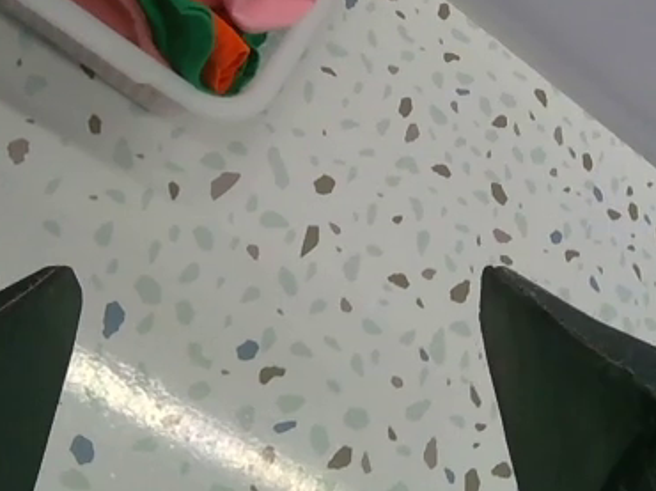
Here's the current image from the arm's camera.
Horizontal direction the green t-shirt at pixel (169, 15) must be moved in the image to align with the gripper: right.
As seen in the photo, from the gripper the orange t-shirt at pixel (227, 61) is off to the left.
